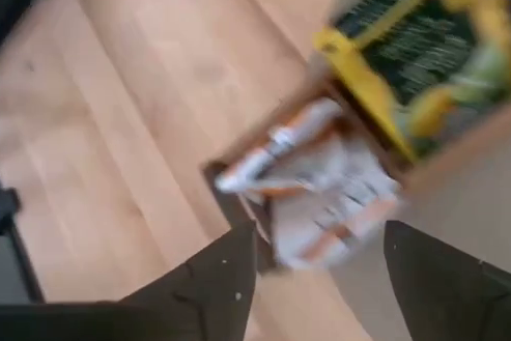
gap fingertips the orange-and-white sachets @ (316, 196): 2 inches
